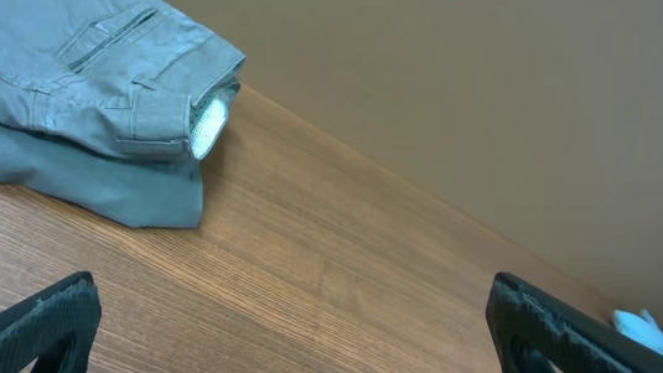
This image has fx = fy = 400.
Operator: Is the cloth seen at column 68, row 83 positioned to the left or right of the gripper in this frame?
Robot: That's left.
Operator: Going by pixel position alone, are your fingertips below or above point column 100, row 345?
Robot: The fingertips appear above point column 100, row 345 in the photo.
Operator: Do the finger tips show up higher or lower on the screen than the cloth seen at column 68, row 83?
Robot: The finger tips are lower in the photo.
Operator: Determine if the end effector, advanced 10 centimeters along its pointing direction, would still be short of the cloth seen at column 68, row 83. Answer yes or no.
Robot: yes
